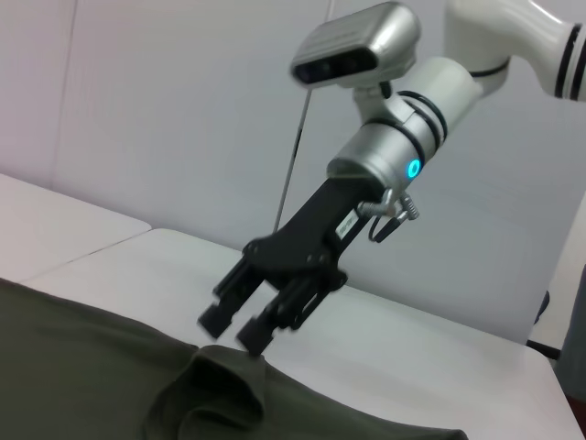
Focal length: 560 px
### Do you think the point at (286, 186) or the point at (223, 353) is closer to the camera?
point at (223, 353)

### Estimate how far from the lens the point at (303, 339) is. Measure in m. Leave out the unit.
0.611

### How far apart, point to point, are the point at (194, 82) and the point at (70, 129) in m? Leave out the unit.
0.222

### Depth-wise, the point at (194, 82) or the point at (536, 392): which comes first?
point at (536, 392)

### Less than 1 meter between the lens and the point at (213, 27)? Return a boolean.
True

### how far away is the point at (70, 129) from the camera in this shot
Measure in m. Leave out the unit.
0.882

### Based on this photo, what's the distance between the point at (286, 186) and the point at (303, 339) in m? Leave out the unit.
0.280

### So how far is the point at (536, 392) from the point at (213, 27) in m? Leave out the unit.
0.625

